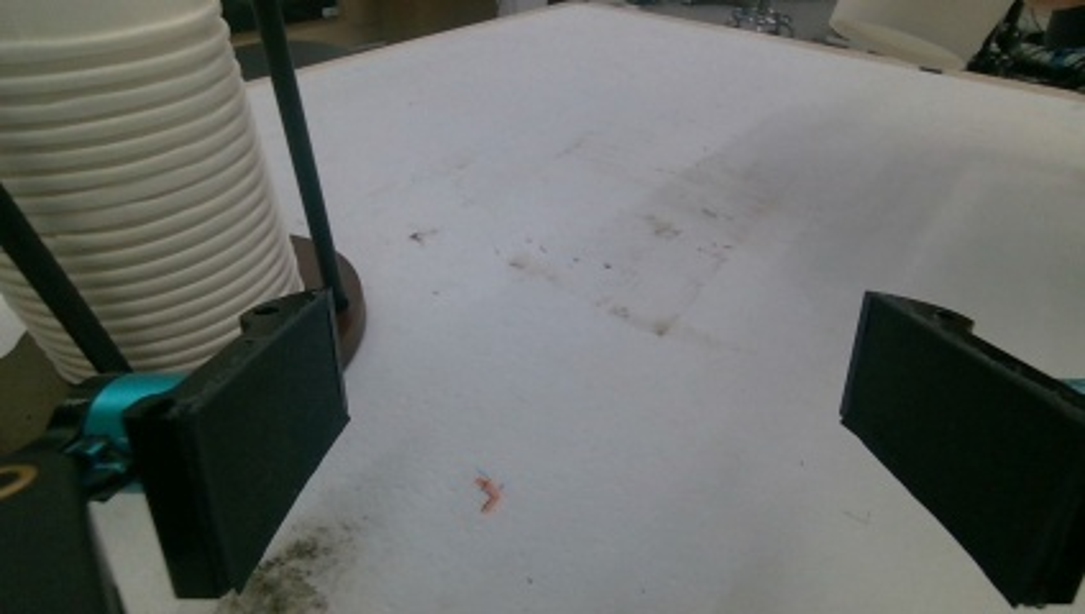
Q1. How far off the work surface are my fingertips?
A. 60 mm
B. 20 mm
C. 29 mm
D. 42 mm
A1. A. 60 mm

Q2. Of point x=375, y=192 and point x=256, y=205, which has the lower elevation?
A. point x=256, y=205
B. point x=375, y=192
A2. B. point x=375, y=192

